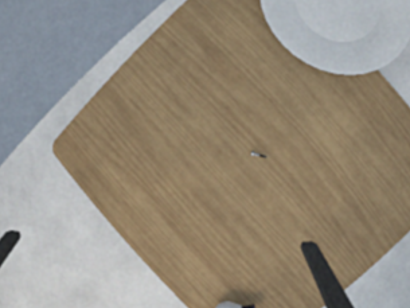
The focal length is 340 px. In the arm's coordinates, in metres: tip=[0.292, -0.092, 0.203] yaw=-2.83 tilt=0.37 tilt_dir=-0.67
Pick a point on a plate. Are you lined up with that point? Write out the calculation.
Plate: at (338, 0)
Where the gripper would land: (227, 170)
Error right in the picture ≈ 0.119 m
Error up in the picture ≈ 0.182 m
Picture right, in the arm's axes = (cos(yaw), sin(yaw)) = (cos(-2.83), sin(-2.83)) = (-0.952, -0.307)
Picture up, in the arm's axes = (-sin(yaw), cos(yaw)) = (0.307, -0.952)
Move = error right * picture right + error up * picture up = 0.119 * (-0.952, -0.307) + 0.182 * (0.307, -0.952) = (-0.057, -0.210) m
Goal = tip + move = (0.292, -0.092) + (-0.057, -0.210) = (0.235, -0.302) m
Length of the move = sqrt((-0.057)^2 + (-0.210)^2) = 0.218 m
Lined up (within 0.02 m)? 0.218 >= 0.02, so no
